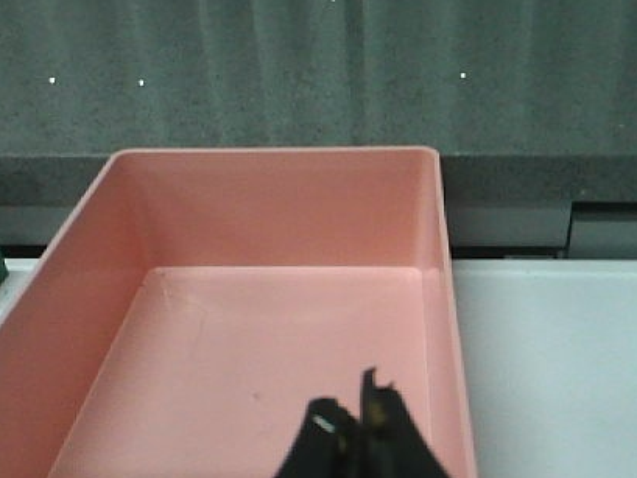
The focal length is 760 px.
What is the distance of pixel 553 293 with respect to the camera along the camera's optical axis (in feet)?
1.847

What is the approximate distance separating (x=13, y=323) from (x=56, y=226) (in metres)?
0.233

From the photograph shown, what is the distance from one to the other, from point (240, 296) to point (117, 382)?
0.114 metres

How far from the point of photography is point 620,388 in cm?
47.8

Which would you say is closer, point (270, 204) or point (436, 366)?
point (436, 366)

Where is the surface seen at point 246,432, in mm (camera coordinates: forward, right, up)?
(458, -42, -115)

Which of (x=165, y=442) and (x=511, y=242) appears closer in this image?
(x=165, y=442)

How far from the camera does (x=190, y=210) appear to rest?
0.580 meters

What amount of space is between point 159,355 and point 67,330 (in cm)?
7.2

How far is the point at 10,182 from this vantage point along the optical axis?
1.986ft

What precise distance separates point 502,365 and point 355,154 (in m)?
0.177

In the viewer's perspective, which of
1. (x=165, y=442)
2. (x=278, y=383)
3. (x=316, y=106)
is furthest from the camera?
(x=316, y=106)

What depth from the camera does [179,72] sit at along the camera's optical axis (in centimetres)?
72.9

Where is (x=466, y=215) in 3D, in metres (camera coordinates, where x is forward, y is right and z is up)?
(0.599, 0.116, 0.018)

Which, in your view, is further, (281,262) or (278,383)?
(281,262)

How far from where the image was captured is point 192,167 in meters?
0.560

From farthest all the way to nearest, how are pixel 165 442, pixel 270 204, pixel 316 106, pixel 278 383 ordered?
pixel 316 106 → pixel 270 204 → pixel 278 383 → pixel 165 442

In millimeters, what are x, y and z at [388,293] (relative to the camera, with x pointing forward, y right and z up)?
(568, 52, -41)

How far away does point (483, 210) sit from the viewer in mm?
595

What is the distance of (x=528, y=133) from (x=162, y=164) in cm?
27.6

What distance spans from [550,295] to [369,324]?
0.139 m

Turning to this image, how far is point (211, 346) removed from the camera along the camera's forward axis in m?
0.527

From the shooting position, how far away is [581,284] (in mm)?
573
